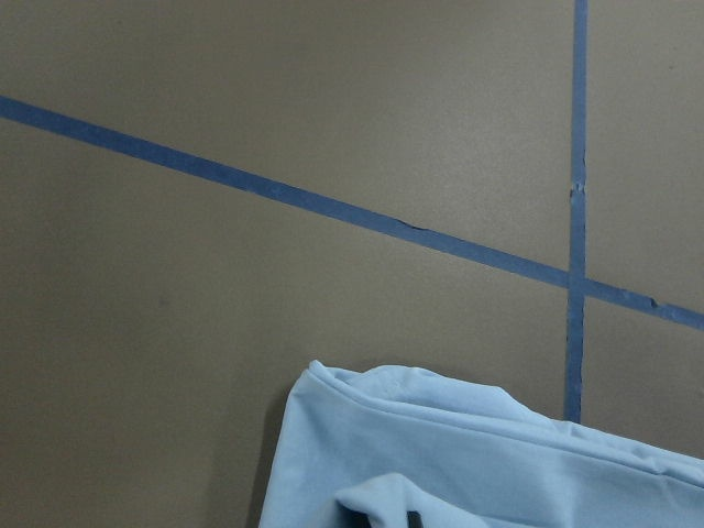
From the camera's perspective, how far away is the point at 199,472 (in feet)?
0.655

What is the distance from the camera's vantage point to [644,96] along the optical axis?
33.8 cm

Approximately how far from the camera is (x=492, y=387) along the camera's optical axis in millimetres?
230

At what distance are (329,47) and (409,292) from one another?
0.477 feet

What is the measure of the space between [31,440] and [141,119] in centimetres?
14.6

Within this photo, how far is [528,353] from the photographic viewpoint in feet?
0.828

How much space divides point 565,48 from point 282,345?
0.270 meters

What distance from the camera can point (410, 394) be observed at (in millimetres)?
219

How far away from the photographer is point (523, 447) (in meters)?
0.220

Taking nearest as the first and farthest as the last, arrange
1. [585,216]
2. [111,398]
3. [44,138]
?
[111,398]
[44,138]
[585,216]

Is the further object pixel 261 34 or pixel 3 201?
pixel 261 34

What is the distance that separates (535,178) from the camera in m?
0.291

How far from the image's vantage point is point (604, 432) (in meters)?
0.244

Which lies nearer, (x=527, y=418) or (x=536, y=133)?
(x=527, y=418)

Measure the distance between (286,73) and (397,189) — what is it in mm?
86

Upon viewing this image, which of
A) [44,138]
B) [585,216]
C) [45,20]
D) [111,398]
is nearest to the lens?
[111,398]

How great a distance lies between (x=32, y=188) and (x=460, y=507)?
8.94 inches

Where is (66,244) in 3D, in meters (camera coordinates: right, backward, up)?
(-0.120, -0.215, 0.009)

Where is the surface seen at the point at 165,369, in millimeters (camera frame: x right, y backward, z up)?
(-76, -209, -42)

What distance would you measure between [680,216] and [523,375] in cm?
15.7

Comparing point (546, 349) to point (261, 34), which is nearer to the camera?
point (546, 349)

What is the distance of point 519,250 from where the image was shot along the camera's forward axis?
27.2cm

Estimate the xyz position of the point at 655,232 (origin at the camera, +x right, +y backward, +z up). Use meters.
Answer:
(0.178, -0.300, 0.020)
